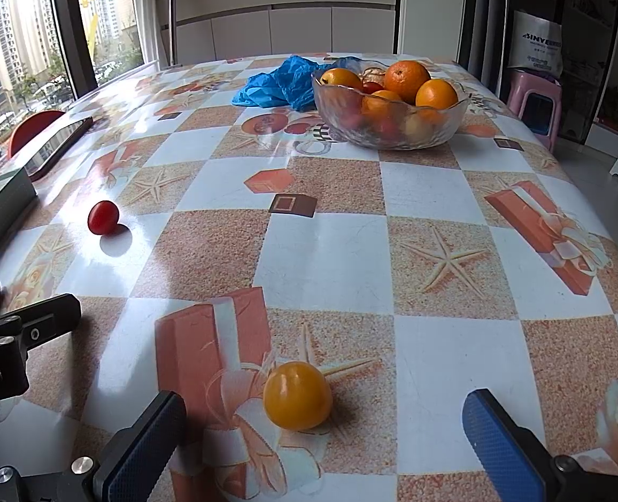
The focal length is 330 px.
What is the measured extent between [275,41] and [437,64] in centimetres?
118.2

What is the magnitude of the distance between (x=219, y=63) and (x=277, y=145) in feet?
1.41

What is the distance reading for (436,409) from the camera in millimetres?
103

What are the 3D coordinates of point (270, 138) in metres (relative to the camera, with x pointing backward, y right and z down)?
(-0.261, -0.032, -0.094)

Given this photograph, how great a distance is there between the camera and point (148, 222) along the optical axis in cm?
19.1

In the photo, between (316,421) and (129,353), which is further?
(129,353)

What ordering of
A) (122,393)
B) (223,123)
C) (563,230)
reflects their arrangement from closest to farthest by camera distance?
(122,393) < (563,230) < (223,123)

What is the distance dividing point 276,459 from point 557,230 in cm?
20.4

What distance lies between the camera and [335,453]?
0.10m

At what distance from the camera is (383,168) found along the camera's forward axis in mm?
221

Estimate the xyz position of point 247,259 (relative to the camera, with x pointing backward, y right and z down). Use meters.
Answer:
(-0.161, -0.031, 0.004)

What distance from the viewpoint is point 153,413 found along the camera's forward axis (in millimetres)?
84

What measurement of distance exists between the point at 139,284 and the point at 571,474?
7.39 inches

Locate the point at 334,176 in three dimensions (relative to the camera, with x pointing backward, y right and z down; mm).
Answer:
(-214, 17, -50)

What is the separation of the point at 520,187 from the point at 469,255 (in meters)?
0.10

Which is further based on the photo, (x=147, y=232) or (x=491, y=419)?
(x=147, y=232)

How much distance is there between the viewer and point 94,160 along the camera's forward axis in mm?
281

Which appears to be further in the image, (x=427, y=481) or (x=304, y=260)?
(x=304, y=260)

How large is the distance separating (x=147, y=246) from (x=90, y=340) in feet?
0.21

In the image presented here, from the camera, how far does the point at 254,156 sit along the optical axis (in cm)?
23.9

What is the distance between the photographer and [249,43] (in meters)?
1.37

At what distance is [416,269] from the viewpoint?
152 millimetres

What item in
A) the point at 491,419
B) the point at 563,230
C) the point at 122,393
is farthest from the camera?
the point at 563,230
